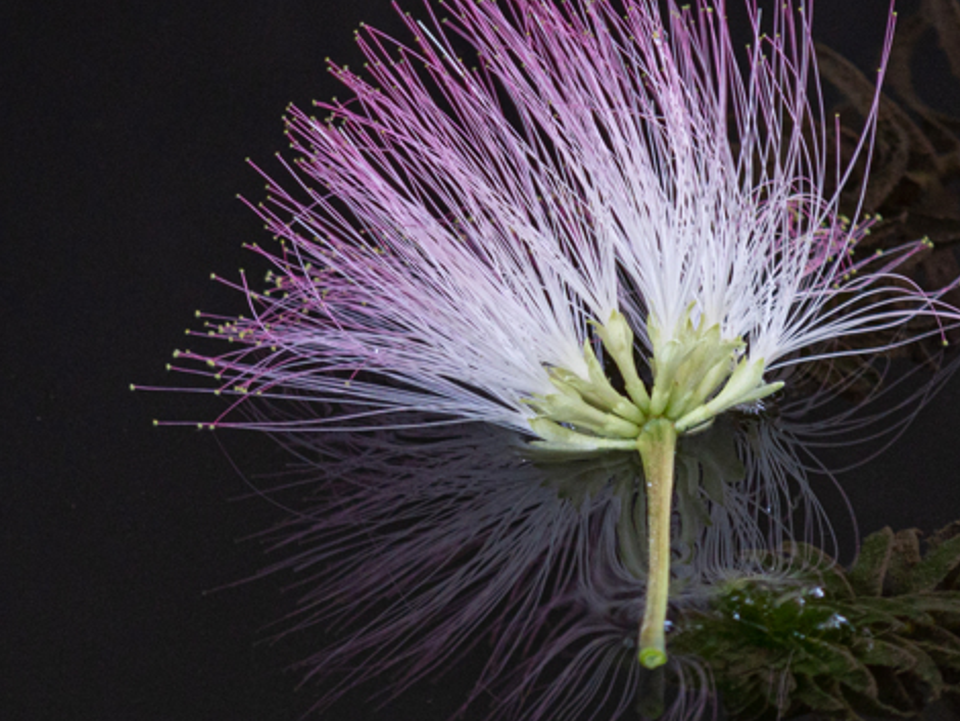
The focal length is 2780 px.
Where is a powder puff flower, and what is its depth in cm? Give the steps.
Position in the image: (572, 223)
Edge pixels: (184, 356), (860, 180)
Apparent span = sqrt((860 - 184)^2 + (356 - 180)^2) = 699 px
True span ≈ 4.8 cm
Distance from the camera = focal length * true span / apparent span = 2780 * 4.8 / 699 = 19.1 cm
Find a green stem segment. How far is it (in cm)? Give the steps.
Position in the image: (656, 536)
Edge pixels: (654, 666), (660, 417)
Apparent span = sqrt((660 - 654)^2 + (666 - 417)^2) = 249 px
True span ≈ 1.5 cm
Distance from the camera = focal length * true span / apparent span = 2780 * 1.5 / 249 = 16.7 cm
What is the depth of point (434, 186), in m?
0.189
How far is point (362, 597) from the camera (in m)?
0.174
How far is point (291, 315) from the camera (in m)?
0.189
